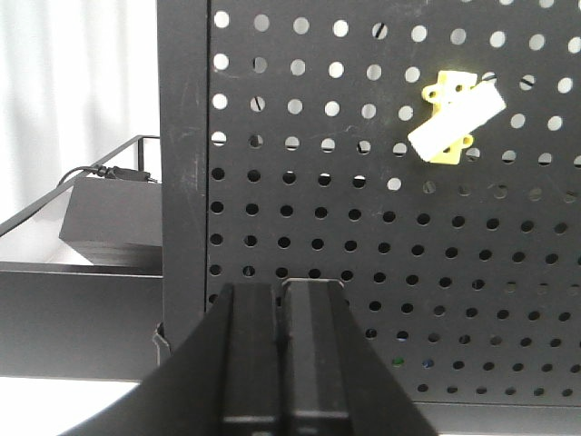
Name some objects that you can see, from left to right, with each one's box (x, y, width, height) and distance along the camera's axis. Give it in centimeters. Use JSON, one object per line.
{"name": "dark gray box", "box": [60, 178, 102, 92], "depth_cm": 25.5}
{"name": "black perforated metal panel", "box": [207, 0, 374, 406], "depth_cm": 21.3}
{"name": "white rectangular block", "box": [409, 82, 98, 80], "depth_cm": 17.1}
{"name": "yellow plastic part", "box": [422, 71, 56, 93], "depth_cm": 17.7}

